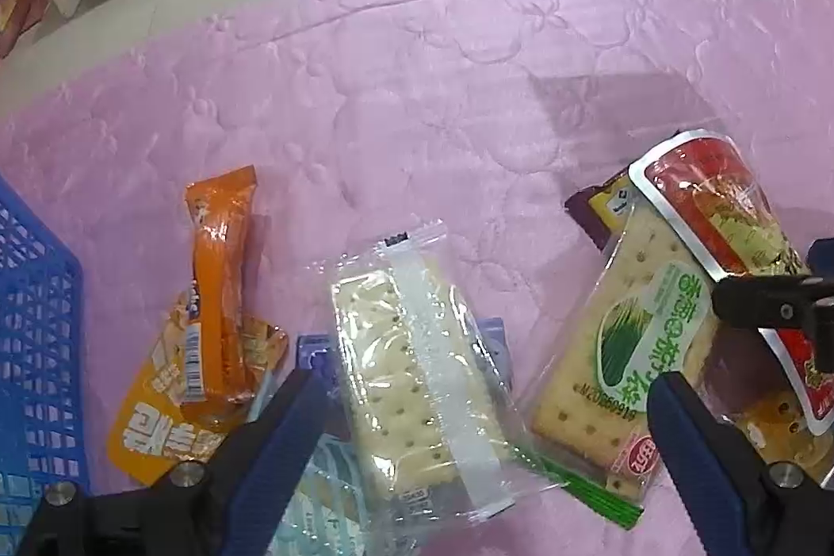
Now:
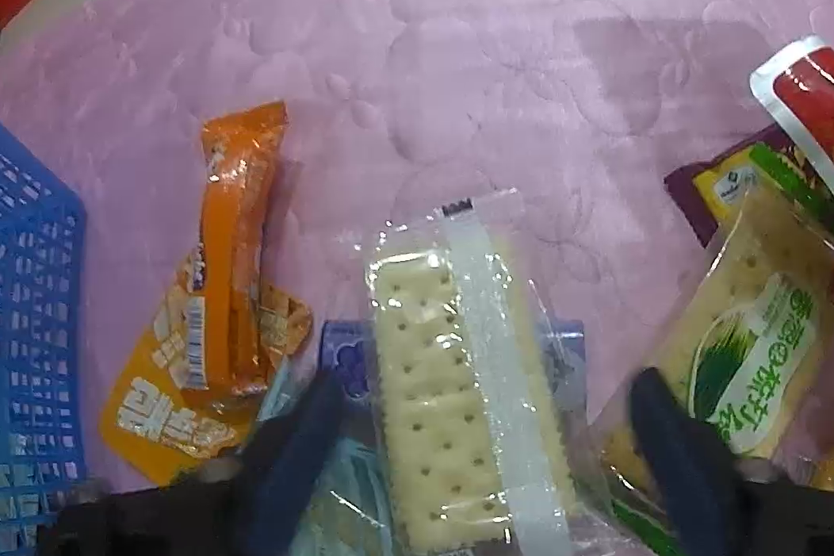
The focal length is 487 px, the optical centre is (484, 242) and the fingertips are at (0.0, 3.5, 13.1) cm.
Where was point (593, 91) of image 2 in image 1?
[502, 140]
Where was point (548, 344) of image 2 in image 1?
[476, 337]
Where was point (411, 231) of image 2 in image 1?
[361, 260]
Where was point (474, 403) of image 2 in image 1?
[418, 379]
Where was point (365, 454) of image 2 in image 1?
[338, 441]
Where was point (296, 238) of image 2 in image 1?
[268, 277]
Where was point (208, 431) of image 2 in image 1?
[205, 441]
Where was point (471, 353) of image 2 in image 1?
[413, 343]
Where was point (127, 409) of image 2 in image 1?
[131, 431]
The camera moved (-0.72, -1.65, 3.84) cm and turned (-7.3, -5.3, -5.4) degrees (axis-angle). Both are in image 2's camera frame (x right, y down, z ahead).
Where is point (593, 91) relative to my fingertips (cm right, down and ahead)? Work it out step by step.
In image 1: (502, 140)
Lens distortion: too large to triangulate
Depth ≈ 17.9 cm
Right of the camera ≈ 4.2 cm
Down from the camera ≈ -5.8 cm
Offset = (right, down, depth) - fingertips = (4.2, -5.8, 17.9) - (0.0, 3.5, 13.1) = (4.2, -9.3, 4.8) cm
Would the fingertips close on that exact spot? no
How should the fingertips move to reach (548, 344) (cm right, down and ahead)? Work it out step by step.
In image 1: (476, 337)
Lens distortion: small
Without the rotation = (476, 337) rotated by (7.3, 5.3, 5.4) degrees = (515, 275)
Shift in y = 275 - 344 = -69 px
Pixels from centre = 275 - 242 = 33 px
Depth = (focal length * move down - pixels from centre * move ahead) / shift = (487 * (-1.65) - 33 * 3.84) / (-69) = (-803.55 - 126.72) / (-69) = -930.27 / (-69) = 13.5 cm
Right of the camera = (x - centre x) * depth / focal length = (548 - 484) * 13.5 / 487 = 1.8 cm
Down from the camera = (y - centre y) * depth / focal length = (344 - 242) * 13.5 / 487 = 2.8 cm
Offset = (right, down, depth) - fingertips = (1.8, 2.8, 13.5) - (0.0, 3.5, 13.1) = (1.8, -0.7, 0.4) cm
Would the fingertips close on that exact spot? maybe
